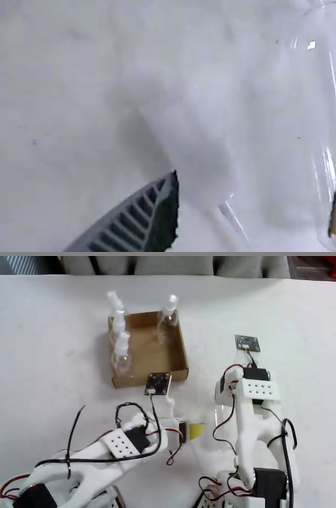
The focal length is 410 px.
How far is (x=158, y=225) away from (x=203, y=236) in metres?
0.06

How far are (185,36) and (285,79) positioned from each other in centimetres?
5.0

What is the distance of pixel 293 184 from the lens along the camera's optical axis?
0.18m

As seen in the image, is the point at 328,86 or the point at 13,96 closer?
the point at 13,96

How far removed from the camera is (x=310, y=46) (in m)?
0.18

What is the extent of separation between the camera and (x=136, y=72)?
0.16 meters

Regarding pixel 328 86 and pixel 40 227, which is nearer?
pixel 40 227

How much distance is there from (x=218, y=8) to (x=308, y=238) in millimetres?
108

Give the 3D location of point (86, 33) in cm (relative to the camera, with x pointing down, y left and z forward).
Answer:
(-3.4, 3.0, 15.7)

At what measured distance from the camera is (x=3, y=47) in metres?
0.15

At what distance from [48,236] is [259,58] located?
109 mm

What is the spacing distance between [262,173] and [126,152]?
5.9cm

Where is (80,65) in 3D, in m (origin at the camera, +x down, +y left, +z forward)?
(-0.022, 0.031, 0.155)

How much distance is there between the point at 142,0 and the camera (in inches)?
6.44

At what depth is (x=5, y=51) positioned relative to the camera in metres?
0.15

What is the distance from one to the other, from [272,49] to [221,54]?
0.084 feet

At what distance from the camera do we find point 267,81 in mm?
178

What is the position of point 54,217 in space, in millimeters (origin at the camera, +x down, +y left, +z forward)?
(32, 39, 148)

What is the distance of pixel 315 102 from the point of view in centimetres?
18.4

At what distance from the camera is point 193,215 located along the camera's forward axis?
0.537 feet
